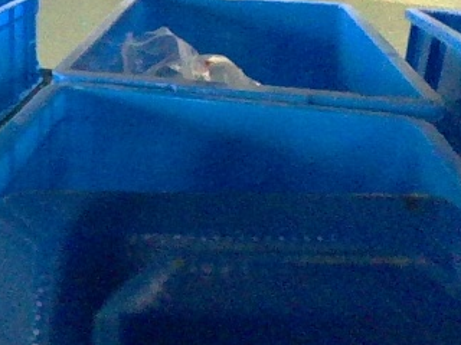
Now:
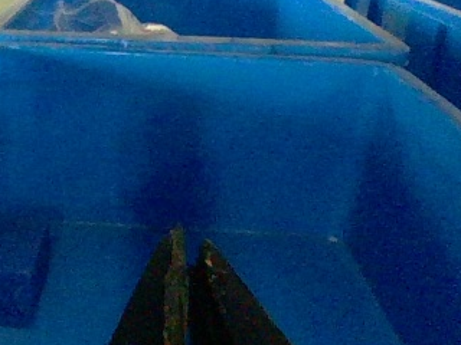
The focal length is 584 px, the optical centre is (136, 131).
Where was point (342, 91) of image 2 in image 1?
[373, 142]
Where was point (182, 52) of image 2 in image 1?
[226, 99]
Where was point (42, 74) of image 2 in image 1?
[101, 111]
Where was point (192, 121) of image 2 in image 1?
[232, 160]
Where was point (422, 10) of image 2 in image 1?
out of view
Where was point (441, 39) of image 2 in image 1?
out of view
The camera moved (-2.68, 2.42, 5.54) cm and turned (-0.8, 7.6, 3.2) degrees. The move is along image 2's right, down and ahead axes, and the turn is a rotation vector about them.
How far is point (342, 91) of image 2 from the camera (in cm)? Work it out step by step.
In image 1: (373, 142)
Lens distortion: small
Without the rotation = (373, 142) rotated by (0.8, -7.6, -3.2) degrees = (287, 123)
Shift in x = 287 - 342 = -55 px
Pixels from centre = 287 - 136 = 151 px
Depth = (focal length × move right - pixels from centre × move ahead) / shift = (584 × (-2.68) - 151 × 5.54) / (-55) = (-1565.12 - 836.54) / (-55) = -2401.66 / (-55) = 43.7 cm
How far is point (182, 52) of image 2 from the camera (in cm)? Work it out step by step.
In image 1: (226, 99)
Lens distortion: small
Without the rotation = (226, 99) rotated by (0.8, -7.6, -3.2) degrees = (146, 88)
Shift in x = 146 - 182 = -36 px
Pixels from centre = 146 - 136 = 10 px
Depth = (focal length × move right - pixels from centre × move ahead) / shift = (584 × (-2.68) - 10 × 5.54) / (-36) = (-1565.12 - 55.4) / (-36) = -1620.52 / (-36) = 45.0 cm
